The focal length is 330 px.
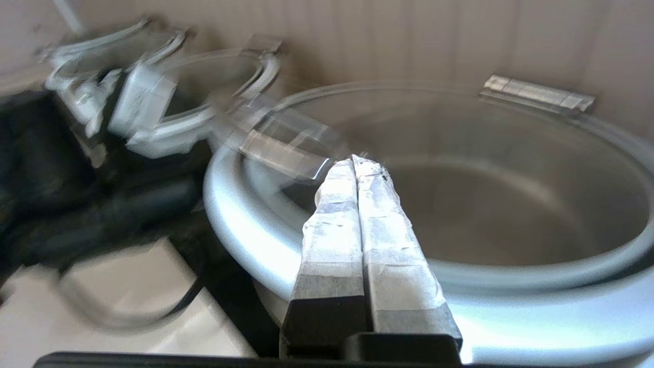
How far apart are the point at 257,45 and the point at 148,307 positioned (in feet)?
1.65

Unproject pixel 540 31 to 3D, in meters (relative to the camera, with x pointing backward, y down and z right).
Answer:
(-0.358, -0.170, 0.234)

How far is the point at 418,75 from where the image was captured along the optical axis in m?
0.50

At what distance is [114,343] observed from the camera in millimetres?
348

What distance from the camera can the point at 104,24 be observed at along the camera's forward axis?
124.5 centimetres

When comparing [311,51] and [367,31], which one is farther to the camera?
[311,51]

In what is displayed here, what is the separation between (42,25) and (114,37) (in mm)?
489

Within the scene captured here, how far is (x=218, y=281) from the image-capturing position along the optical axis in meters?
0.39

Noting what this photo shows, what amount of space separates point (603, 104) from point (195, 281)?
1.637 feet

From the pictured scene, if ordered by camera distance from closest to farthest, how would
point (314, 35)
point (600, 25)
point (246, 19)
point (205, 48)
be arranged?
point (600, 25) < point (314, 35) < point (246, 19) < point (205, 48)

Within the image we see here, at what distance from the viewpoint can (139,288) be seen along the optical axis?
0.40 meters

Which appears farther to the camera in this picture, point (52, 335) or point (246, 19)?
point (246, 19)

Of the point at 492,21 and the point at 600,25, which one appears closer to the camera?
the point at 600,25

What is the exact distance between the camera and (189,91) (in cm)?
65.3

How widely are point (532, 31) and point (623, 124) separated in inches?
5.43

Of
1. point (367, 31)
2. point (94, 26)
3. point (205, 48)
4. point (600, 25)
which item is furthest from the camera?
point (94, 26)

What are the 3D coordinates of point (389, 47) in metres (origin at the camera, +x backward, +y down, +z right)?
(-0.515, -0.218, 0.096)

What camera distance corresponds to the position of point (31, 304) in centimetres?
41.1

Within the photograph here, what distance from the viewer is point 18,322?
0.39m

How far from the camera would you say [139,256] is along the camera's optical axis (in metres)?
0.44

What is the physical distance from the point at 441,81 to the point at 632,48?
210mm

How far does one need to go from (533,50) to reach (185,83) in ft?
1.94

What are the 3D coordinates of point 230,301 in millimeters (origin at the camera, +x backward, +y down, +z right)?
(-366, 129, -110)
